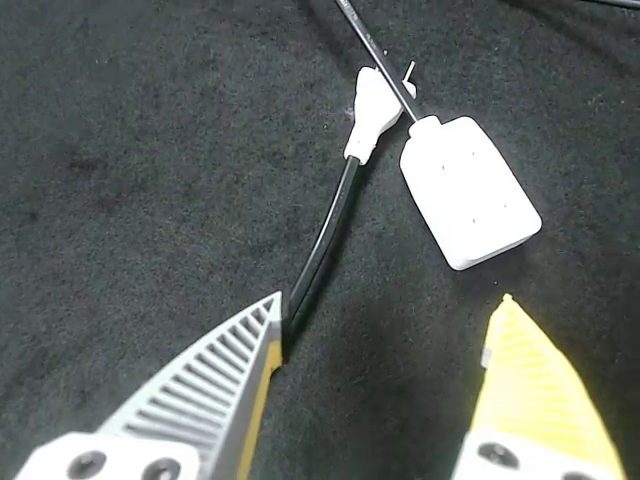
Seen from the camera, which is farther off, the white outlet socket or the loose plug?
a) the loose plug
b) the white outlet socket
a
